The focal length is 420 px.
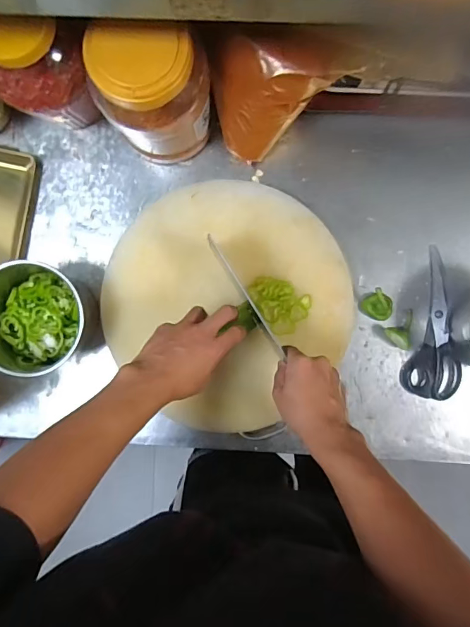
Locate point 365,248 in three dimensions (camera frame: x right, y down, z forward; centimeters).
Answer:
(20.3, -10.1, 65.2)

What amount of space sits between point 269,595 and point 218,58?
0.585 metres

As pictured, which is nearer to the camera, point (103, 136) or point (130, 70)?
point (130, 70)

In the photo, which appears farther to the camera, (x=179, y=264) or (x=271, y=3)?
(x=179, y=264)

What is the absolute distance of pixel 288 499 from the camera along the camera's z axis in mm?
516

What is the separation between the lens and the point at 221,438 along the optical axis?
0.660 metres

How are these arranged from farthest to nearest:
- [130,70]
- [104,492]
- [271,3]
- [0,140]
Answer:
[104,492] → [0,140] → [130,70] → [271,3]

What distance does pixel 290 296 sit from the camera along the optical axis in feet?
1.993

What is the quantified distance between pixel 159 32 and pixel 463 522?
2387 mm

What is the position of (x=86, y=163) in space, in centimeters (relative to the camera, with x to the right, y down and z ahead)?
(-23.5, -23.7, 66.3)

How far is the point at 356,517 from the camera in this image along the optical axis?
397 millimetres

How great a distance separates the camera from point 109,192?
661 mm

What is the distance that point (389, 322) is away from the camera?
0.643 meters

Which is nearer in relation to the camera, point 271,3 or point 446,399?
point 271,3

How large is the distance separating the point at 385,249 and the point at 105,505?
1137 millimetres

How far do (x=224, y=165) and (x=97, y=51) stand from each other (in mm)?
231

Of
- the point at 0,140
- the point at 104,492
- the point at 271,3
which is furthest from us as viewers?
the point at 104,492

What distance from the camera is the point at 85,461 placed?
38.1 cm

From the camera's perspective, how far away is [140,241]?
0.617m

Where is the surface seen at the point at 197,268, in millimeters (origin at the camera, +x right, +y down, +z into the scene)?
(-56, -67, 627)

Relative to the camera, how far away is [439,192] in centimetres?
62.7

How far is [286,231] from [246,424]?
29.4cm

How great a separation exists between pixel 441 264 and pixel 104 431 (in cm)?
53.1
